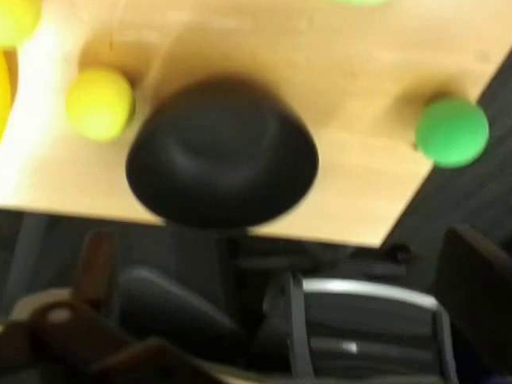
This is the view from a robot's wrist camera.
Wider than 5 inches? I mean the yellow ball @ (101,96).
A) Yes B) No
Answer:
B
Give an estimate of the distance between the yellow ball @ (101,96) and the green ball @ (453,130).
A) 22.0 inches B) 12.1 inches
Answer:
B
